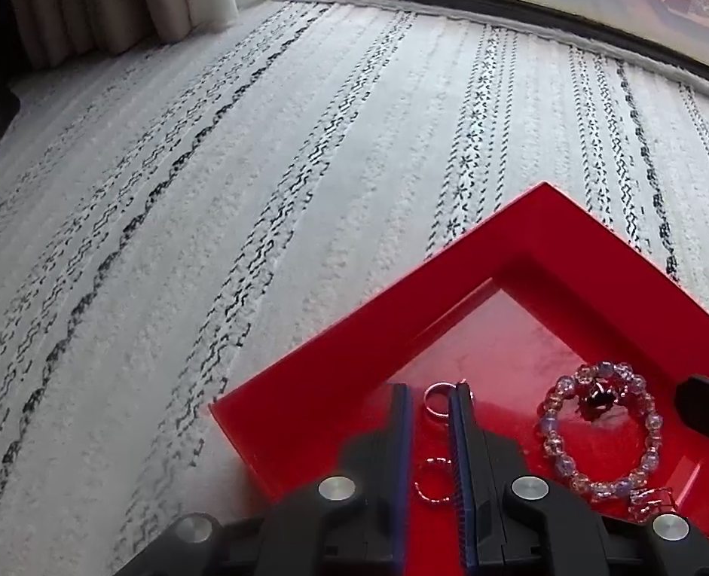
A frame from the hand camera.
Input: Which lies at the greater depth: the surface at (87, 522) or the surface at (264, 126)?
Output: the surface at (264, 126)
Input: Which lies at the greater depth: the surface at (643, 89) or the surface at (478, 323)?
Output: the surface at (643, 89)
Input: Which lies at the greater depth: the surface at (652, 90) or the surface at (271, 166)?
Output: the surface at (652, 90)
